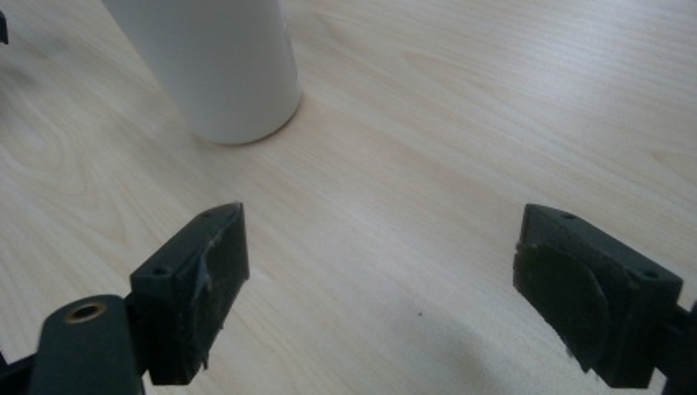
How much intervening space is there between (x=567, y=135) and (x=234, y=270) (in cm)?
17.2

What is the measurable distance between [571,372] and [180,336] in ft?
0.425

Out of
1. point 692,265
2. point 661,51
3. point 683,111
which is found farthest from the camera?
point 661,51

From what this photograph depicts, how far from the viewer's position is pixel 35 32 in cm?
30.0

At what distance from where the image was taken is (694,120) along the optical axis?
0.572ft

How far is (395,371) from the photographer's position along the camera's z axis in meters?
0.131

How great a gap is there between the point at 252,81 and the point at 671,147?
20.2 cm

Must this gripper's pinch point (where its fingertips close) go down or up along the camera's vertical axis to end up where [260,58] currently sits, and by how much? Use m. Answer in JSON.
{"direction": "up", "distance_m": 0.071}

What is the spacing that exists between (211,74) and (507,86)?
6.18 inches

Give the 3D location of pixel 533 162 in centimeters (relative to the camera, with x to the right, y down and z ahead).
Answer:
(9.0, -1.7, 17.3)

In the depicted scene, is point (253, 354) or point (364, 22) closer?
point (253, 354)

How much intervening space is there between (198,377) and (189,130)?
138 mm

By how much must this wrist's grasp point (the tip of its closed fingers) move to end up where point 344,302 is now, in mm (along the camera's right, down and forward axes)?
(-10, 37, 35)

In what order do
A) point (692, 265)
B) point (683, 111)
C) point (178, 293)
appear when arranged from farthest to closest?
point (683, 111) > point (692, 265) > point (178, 293)

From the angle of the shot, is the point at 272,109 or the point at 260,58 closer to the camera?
the point at 260,58

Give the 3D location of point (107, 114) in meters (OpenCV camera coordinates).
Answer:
(-0.156, -0.054, 0.230)

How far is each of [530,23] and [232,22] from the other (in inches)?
7.49

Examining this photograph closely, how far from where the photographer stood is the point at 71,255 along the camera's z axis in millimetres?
175

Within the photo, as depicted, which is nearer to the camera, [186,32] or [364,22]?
[186,32]

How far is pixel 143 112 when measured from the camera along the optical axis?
0.227 metres

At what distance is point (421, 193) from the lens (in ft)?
0.559

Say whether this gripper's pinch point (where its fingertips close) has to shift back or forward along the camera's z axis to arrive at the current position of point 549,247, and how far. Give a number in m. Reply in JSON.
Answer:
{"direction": "back", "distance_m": 0.029}

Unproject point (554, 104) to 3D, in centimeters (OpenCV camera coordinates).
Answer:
(11.1, -5.0, 19.0)

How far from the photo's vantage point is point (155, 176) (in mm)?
196

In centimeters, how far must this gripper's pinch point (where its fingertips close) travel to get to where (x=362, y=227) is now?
5.2

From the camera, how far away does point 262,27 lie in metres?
0.156

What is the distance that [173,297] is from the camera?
6.3cm
